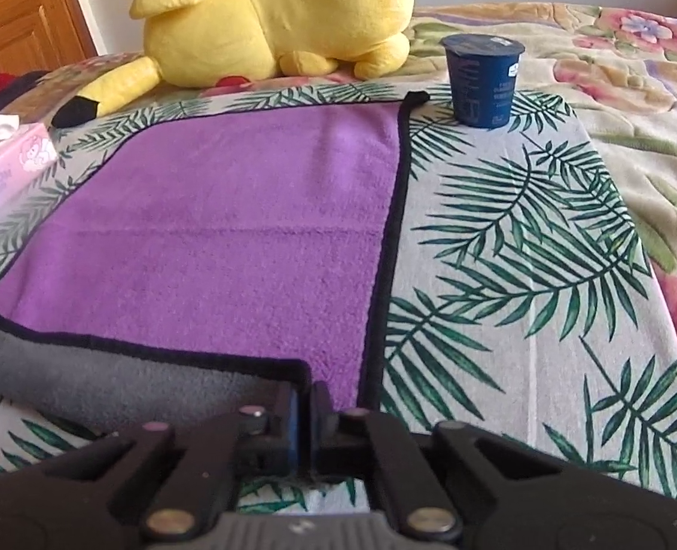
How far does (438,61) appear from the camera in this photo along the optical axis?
20.03 inches

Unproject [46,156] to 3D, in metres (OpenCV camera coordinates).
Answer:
(-0.321, -0.136, 0.403)

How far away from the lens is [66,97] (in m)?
0.646

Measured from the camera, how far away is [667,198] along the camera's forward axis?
27.9cm

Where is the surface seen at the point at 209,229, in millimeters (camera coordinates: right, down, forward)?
(-79, -29, 264)

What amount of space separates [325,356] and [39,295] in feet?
0.633

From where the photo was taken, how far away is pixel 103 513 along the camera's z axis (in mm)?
51

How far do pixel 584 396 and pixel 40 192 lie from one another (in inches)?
18.60

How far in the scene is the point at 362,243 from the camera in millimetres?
237

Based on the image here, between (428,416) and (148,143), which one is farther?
(148,143)

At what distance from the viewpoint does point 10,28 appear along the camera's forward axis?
3.583 feet

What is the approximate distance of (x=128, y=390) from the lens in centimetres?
16.0

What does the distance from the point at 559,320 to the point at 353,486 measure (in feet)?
0.393

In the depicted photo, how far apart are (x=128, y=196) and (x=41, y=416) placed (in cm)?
19.1

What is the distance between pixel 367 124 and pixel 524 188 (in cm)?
13.8

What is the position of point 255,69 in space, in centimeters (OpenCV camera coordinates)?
(-10.2, -26.6, 52.0)

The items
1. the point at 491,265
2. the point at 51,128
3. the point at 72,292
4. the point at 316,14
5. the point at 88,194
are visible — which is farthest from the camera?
the point at 51,128

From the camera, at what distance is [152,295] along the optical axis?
0.750 ft

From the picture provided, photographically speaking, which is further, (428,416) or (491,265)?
(491,265)

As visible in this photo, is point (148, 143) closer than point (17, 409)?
No

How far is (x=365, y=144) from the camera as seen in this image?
31.7 centimetres

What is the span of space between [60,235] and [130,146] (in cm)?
14.4

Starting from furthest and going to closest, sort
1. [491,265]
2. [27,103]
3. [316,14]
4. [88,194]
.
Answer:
[27,103] → [316,14] → [88,194] → [491,265]
